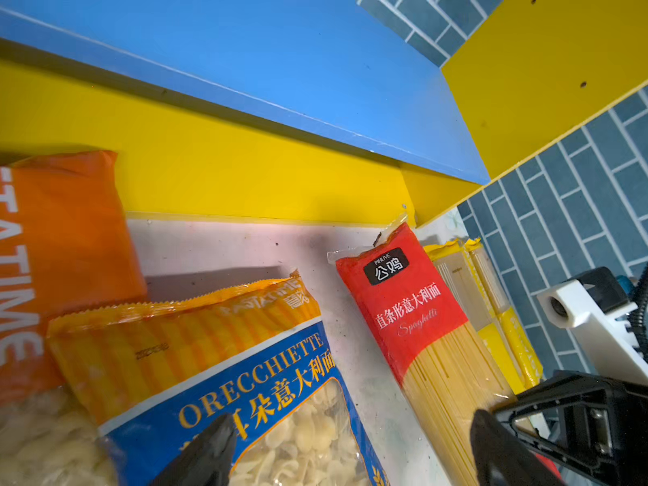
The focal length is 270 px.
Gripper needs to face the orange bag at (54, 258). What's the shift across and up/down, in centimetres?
15.8 centimeters left and 2.5 centimeters up in the gripper's frame.
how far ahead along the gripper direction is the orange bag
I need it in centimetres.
Around 7.4 centimeters to go.
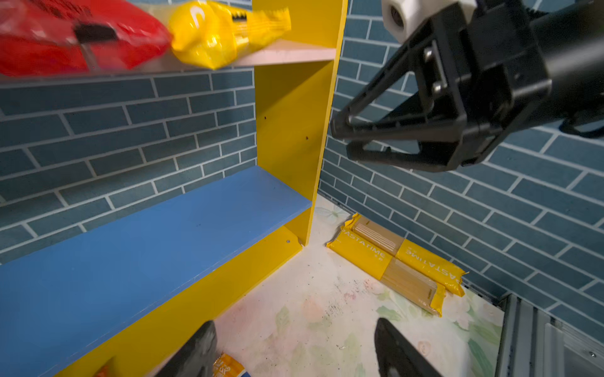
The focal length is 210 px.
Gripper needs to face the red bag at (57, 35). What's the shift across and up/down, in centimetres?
11.1 centimeters left and 11.0 centimeters up in the gripper's frame.
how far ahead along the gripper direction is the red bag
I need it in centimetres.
Around 6.5 centimeters to go.
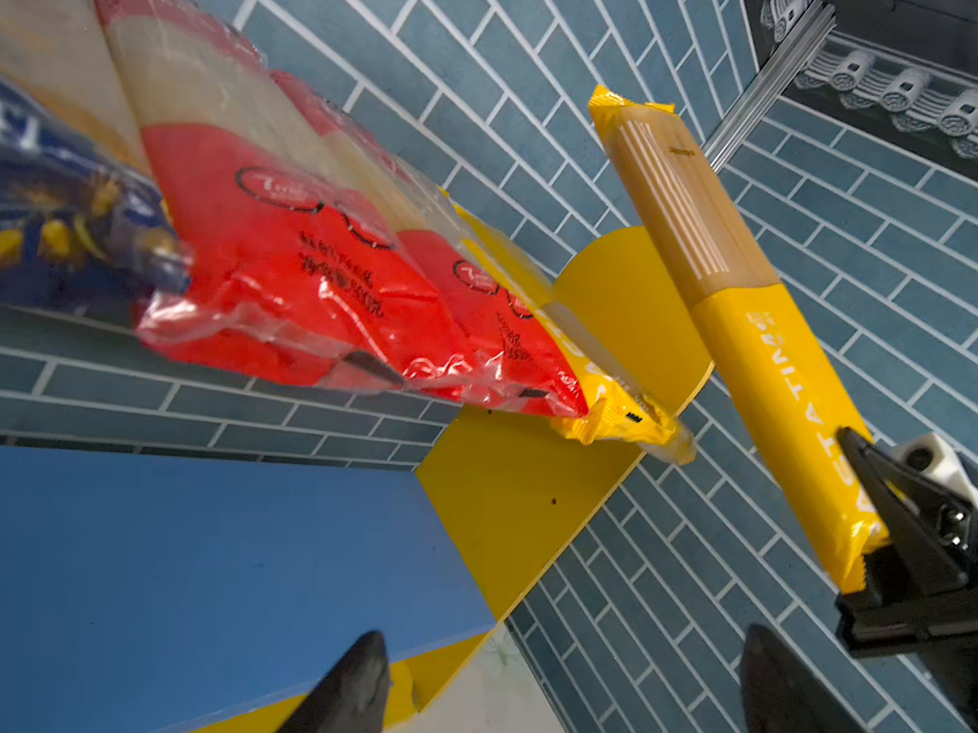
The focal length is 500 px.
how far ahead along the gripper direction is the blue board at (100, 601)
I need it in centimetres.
Around 15.0 centimeters to go.
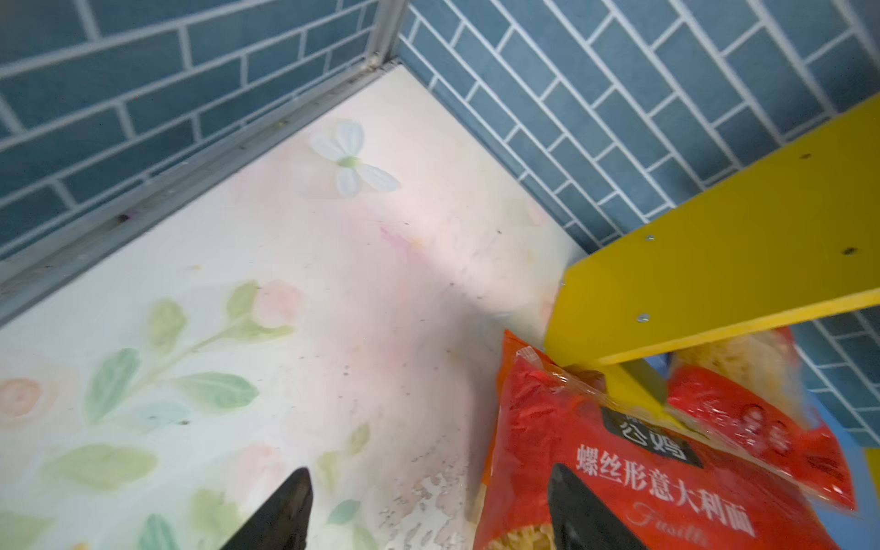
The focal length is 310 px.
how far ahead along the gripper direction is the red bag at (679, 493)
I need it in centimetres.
Around 2.5 centimeters to go.
